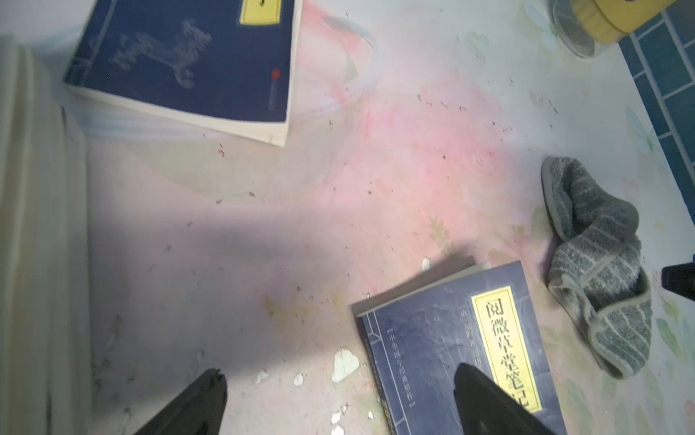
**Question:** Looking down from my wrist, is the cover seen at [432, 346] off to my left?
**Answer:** No.

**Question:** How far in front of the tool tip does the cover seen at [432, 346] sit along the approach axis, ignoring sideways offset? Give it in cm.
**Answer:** 5.8 centimeters.

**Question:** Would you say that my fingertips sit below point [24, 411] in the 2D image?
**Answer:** No.

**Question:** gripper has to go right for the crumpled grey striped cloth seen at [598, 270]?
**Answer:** Yes.

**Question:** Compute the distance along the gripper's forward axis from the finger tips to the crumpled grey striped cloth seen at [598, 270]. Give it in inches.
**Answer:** 4.9 inches.

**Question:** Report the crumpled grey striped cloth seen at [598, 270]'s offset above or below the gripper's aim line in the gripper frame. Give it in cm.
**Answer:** 4.3 centimeters down.

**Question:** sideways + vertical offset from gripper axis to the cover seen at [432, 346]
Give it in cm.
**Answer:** 6.6 centimeters right / 5.8 centimeters down.

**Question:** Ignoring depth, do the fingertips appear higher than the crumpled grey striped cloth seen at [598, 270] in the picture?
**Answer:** No.

